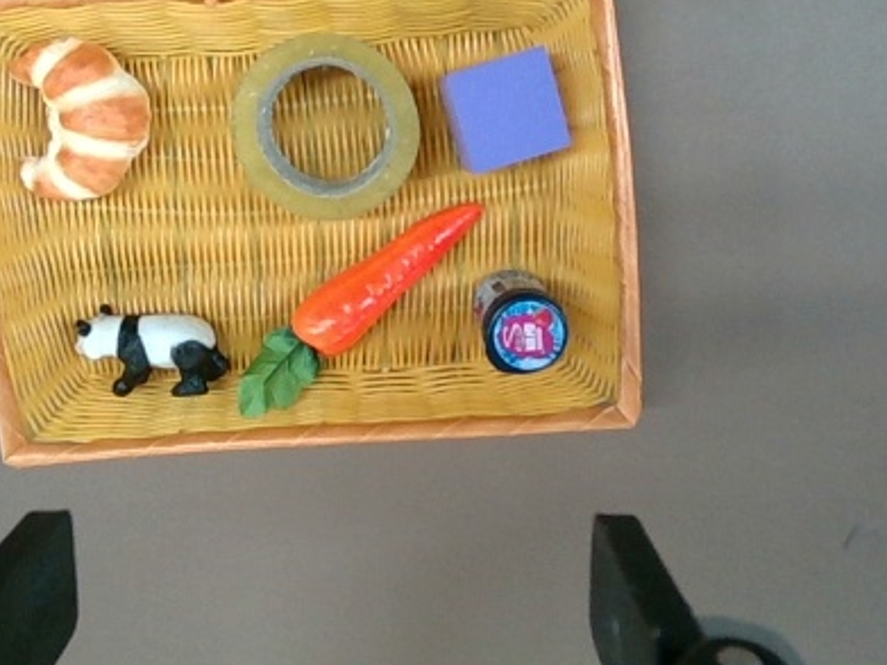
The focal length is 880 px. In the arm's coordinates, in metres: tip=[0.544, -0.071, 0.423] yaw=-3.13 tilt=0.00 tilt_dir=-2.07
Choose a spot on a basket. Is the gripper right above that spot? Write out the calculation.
Basket: at (187, 237)
Spot straight below the gripper: (371, 282)
Offset right in the picture ≈ -0.122 m
Offset up in the picture ≈ 0.028 m
Picture right, in the arm's axes = (cos(yaw), sin(yaw)) = (cos(-3.13), sin(-3.13)) = (-1.000, -0.012)
Picture up, in the arm's axes = (-sin(yaw), cos(yaw)) = (0.012, -1.000)
Move = offset right × picture right + offset up × picture up = -0.122 × (-1.000, -0.012) + 0.028 × (0.012, -1.000) = (0.122, -0.027) m
Goal = tip + move = (0.544, -0.071) + (0.122, -0.027) = (0.666, -0.098) m
Length of the move = √(0.122² + (-0.027)²) = 0.125 m
Lined up (within 0.02 m)? 0.125 ≥ 0.02, so no
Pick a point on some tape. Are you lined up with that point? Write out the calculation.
Tape: at (314, 196)
Spot straight below the gripper: (371, 282)
Offset right in the picture ≈ -0.033 m
Offset up in the picture ≈ 0.055 m
Picture right, in the arm's axes = (cos(yaw), sin(yaw)) = (cos(-3.13), sin(-3.13)) = (-1.000, -0.012)
Picture up, in the arm's axes = (-sin(yaw), cos(yaw)) = (0.012, -1.000)
Move = offset right × picture right + offset up × picture up = -0.033 × (-1.000, -0.012) + 0.055 × (0.012, -1.000) = (0.034, -0.055) m
Goal = tip + move = (0.544, -0.071) + (0.034, -0.055) = (0.578, -0.126) m
Length of the move = √(0.034² + (-0.055)²) = 0.065 m
Lined up (within 0.02 m)? 0.065 ≥ 0.02, so no
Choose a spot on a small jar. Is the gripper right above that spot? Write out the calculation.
Small jar: at (525, 325)
Spot straight below the gripper: (371, 282)
Offset right in the picture ≈ 0.088 m
Offset up in the picture ≈ -0.020 m
Picture right, in the arm's axes = (cos(yaw), sin(yaw)) = (cos(-3.13), sin(-3.13)) = (-1.000, -0.012)
Picture up, in the arm's axes = (-sin(yaw), cos(yaw)) = (0.012, -1.000)
Move = offset right × picture right + offset up × picture up = 0.088 × (-1.000, -0.012) + (-0.020) × (0.012, -1.000) = (-0.088, 0.019) m
Goal = tip + move = (0.544, -0.071) + (-0.088, 0.019) = (0.456, -0.052) m
Length of the move = √((-0.088)² + 0.019²) = 0.090 m
Lined up (within 0.02 m)? 0.090 ≥ 0.02, so no
